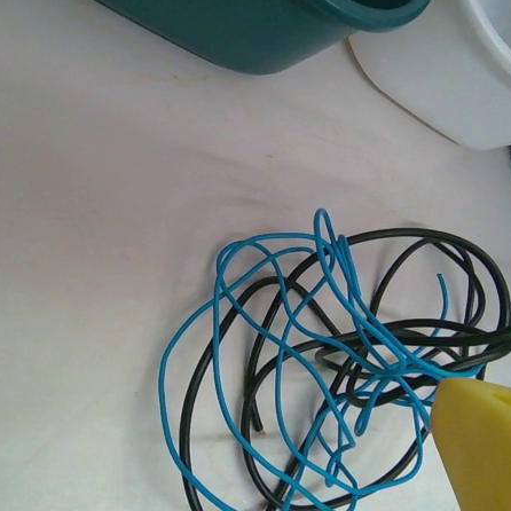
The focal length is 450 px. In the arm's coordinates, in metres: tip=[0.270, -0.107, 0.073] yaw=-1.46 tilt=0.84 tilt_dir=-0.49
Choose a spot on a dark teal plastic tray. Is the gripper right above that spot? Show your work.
Dark teal plastic tray: pixel (289, 7)
Going straight down, the gripper lands at: (105, 379)
Offset right in the picture ≈ 0.031 m
Offset up in the picture ≈ 0.109 m
Picture right, in the arm's axes = (cos(yaw), sin(yaw)) = (cos(-1.46), sin(-1.46)) = (0.111, -0.994)
Picture up, in the arm's axes = (-sin(yaw), cos(yaw)) = (0.994, 0.111)
Move = offset right · picture right + offset up · picture up = 0.031 · (0.111, -0.994) + 0.109 · (0.994, 0.111) = (0.112, -0.019) m
Goal = tip + move = (0.270, -0.107) + (0.112, -0.019) = (0.382, -0.126) m
Length of the move = √(0.112² + (-0.019)²) = 0.114 m
Lined up (within 0.02 m)? 0.114 ≥ 0.02, so no
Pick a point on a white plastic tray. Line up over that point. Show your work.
White plastic tray: pixel (495, 64)
Going straight down, the gripper lands at: (105, 379)
Offset right in the picture ≈ 0.140 m
Offset up in the picture ≈ 0.122 m
Picture right, in the arm's axes = (cos(yaw), sin(yaw)) = (cos(-1.46), sin(-1.46)) = (0.111, -0.994)
Picture up, in the arm's axes = (-sin(yaw), cos(yaw)) = (0.994, 0.111)
Move = offset right · picture right + offset up · picture up = 0.140 · (0.111, -0.994) + 0.122 · (0.994, 0.111) = (0.137, -0.126) m
Goal = tip + move = (0.270, -0.107) + (0.137, -0.126) = (0.407, -0.233) m
Length of the move = √(0.137² + (-0.126)²) = 0.186 m
Already lined up (within 0.02 m)? 0.186 ≥ 0.02, so no
